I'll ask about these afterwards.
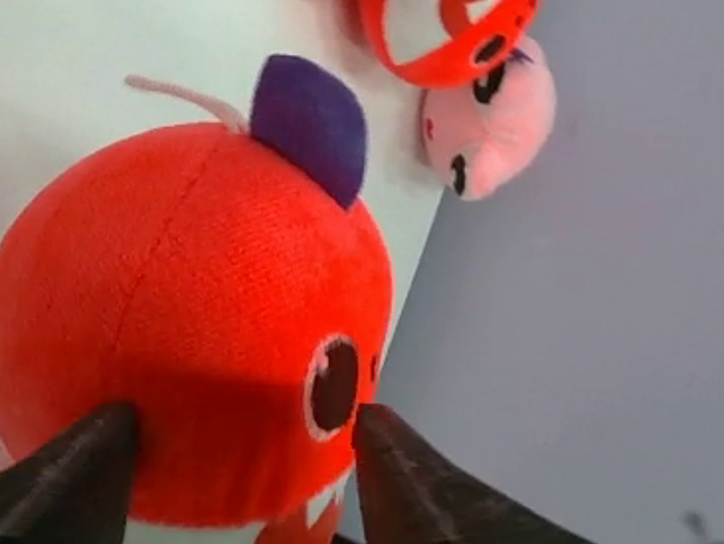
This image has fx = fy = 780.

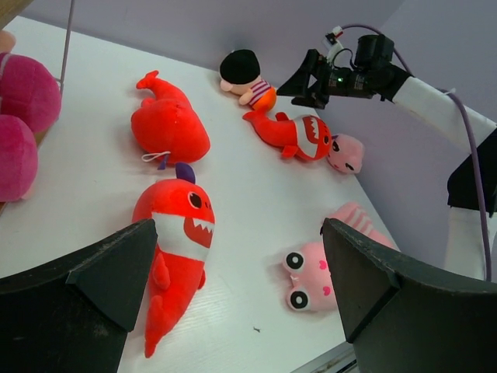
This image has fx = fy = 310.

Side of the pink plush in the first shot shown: right.
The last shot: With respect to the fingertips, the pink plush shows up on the left side of the frame.
